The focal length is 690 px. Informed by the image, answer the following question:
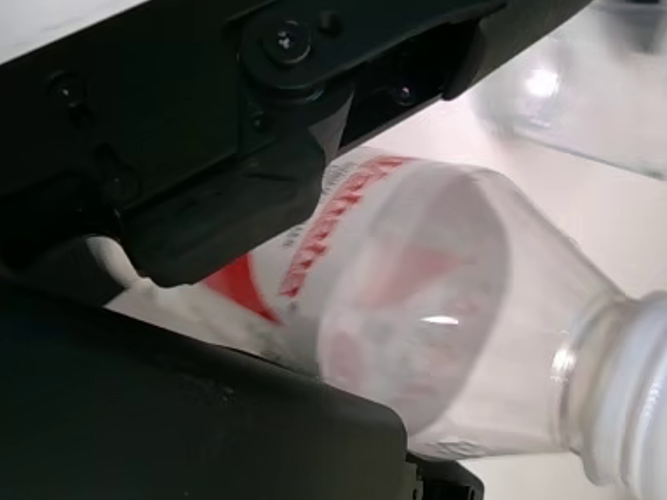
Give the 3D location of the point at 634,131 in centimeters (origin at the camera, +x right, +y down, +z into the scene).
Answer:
(14.1, -5.5, 31.3)

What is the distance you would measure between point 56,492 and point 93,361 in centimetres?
1.1

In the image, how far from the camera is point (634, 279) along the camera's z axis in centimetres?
46.6

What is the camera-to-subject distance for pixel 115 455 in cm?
6.3

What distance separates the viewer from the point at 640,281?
0.472 metres

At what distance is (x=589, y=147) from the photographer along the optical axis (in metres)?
0.312

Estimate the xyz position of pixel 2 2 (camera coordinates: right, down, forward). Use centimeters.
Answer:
(-8.6, -6.4, 17.9)

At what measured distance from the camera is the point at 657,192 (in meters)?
0.455

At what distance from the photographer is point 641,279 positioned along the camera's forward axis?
18.62 inches

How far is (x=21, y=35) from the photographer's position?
0.603 feet

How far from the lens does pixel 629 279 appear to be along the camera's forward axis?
0.460m

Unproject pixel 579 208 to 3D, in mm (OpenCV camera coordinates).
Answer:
(141, -24, 388)

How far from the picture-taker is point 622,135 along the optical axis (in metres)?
0.312
